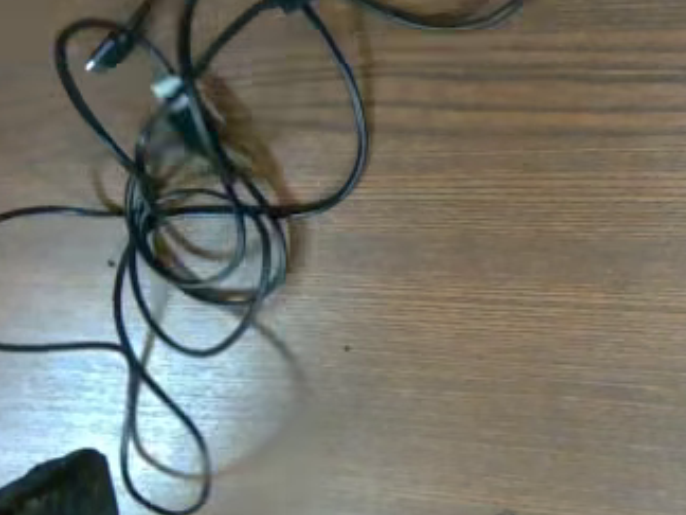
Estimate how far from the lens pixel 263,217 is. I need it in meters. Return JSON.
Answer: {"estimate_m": 0.306}
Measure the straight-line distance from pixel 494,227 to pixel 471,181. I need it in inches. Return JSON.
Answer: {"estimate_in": 0.8}
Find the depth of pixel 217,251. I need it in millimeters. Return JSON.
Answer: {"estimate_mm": 322}
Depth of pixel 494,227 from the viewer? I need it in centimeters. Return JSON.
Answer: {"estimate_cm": 26.9}
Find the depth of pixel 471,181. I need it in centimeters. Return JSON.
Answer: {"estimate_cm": 26.6}
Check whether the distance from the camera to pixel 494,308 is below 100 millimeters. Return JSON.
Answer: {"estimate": false}
